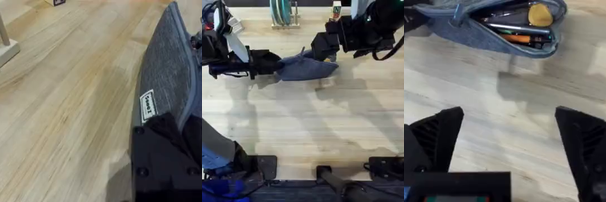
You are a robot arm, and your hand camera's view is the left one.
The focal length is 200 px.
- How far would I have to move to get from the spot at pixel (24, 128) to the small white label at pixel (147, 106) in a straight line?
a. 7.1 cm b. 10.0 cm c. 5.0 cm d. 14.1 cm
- d. 14.1 cm
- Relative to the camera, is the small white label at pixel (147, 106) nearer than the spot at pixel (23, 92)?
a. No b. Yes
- b. Yes
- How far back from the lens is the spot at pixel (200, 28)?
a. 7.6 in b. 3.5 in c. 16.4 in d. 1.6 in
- c. 16.4 in
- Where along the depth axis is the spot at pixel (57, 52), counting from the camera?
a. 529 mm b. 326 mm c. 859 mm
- b. 326 mm
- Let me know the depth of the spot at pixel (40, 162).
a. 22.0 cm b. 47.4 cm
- a. 22.0 cm
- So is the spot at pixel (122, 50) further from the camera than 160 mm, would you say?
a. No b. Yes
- b. Yes
